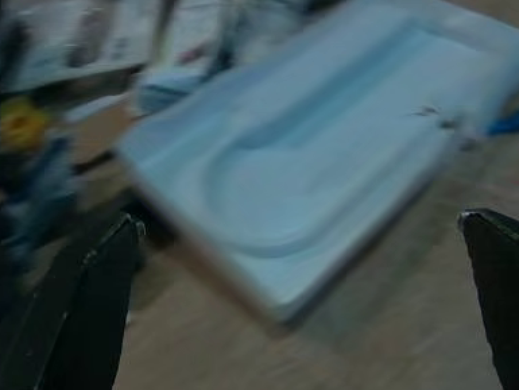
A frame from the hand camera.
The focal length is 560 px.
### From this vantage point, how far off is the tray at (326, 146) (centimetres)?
The tray at (326, 146) sits about 25.6 centimetres away.

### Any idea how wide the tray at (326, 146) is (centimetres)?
10.1 centimetres or so.

